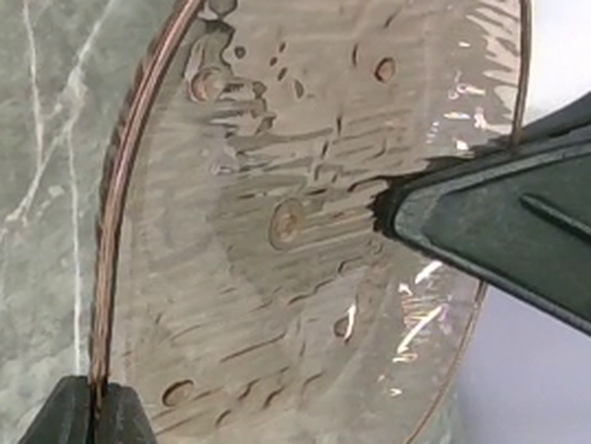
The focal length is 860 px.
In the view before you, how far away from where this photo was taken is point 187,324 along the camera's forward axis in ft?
0.591

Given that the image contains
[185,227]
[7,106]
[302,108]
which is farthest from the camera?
[7,106]

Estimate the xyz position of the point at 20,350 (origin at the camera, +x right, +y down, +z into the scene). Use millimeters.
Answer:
(-122, 57, 367)

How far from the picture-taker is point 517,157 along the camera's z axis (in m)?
0.233

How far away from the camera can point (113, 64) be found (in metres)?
0.439

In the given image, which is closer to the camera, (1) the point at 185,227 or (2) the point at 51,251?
(1) the point at 185,227

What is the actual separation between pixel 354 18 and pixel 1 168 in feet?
0.731

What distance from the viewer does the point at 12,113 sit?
1.238 ft

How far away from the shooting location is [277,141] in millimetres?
194

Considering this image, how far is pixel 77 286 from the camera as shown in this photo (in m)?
0.401

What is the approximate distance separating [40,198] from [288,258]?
216mm

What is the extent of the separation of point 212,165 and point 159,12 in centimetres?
31.9

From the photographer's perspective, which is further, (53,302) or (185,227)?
(53,302)

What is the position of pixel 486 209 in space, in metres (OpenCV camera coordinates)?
(0.048, -0.002, 0.234)

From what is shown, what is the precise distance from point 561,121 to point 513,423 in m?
0.625

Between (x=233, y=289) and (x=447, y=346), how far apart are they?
0.079 m

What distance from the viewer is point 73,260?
400mm

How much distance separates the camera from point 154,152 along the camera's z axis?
0.532ft

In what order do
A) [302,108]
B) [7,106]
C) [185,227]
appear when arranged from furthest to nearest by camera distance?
[7,106], [302,108], [185,227]

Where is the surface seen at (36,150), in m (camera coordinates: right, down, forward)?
(-0.120, -0.033, 0.388)

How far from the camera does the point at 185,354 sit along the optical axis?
180mm

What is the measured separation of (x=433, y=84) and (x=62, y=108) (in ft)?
0.764

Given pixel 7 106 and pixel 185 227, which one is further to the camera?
pixel 7 106
